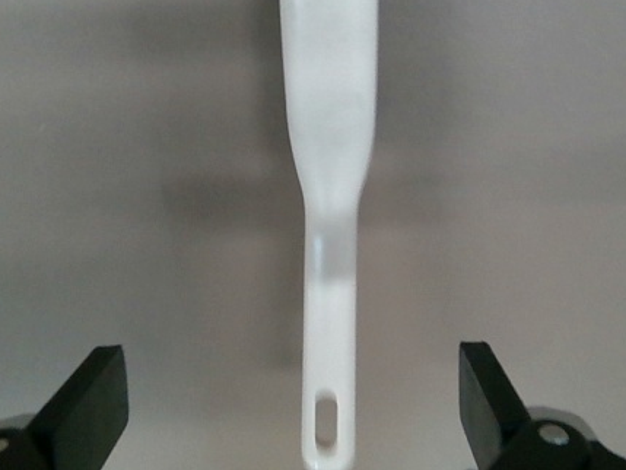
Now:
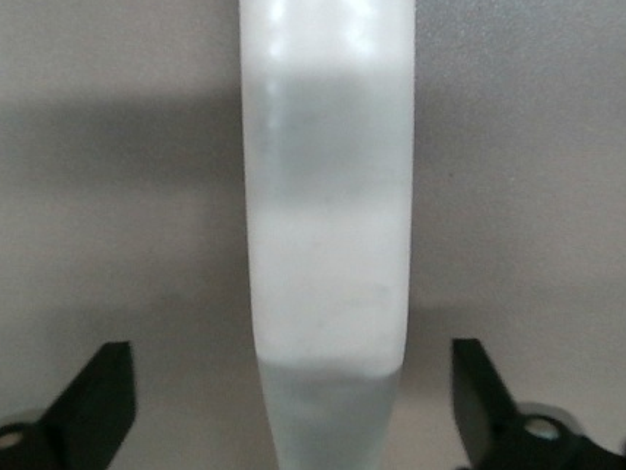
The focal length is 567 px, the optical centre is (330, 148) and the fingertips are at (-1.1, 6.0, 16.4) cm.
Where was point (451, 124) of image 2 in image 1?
[412, 4]
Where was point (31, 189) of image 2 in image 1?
[118, 63]
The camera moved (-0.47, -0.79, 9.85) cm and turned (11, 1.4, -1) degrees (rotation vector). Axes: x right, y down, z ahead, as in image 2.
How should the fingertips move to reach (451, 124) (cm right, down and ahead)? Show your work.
In image 1: (412, 4)
Lens distortion: small
Without the rotation = (412, 4) rotated by (-11, -1.4, 1) degrees = (397, 117)
Disparity in x = 397 − 451 = -54 px
Pixels from centre = 397 − 330 = 67 px
Depth = (focal length × move right − pixels from centre × move ahead) / disparity = (567 × (-0.47) − 67 × 9.85) / (-54) = (-266.49 − 659.95) / (-54) = -926.44 / (-54) = 17.2 cm
Right of the camera = (x − centre x) × depth / focal length = (451 − 330) × 17.2 / 567 = 3.7 cm
Down from the camera = (y − centre y) × depth / focal length = (124 − 148) × 17.2 / 567 = -0.7 cm
From the fingertips = (right, down, depth) − fingertips = (3.7, -0.7, 17.2) − (-1.1, 6.0, 16.4) = (4.8, -6.7, 0.8) cm
Is that point where the fingertips would close? no
